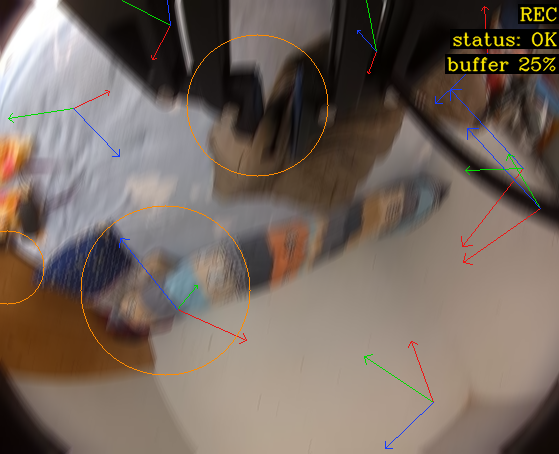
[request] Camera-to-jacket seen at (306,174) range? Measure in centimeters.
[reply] 46.9
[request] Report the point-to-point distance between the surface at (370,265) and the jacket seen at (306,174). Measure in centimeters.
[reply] 107.1
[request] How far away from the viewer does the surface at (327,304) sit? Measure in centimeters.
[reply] 117.1
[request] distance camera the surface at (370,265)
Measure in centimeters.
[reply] 130.4
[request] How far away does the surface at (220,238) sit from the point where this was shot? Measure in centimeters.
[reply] 76.3
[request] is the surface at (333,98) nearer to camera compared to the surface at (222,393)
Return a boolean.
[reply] True
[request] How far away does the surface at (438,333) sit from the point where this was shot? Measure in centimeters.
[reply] 104.3
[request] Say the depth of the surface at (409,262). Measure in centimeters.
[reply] 132.0
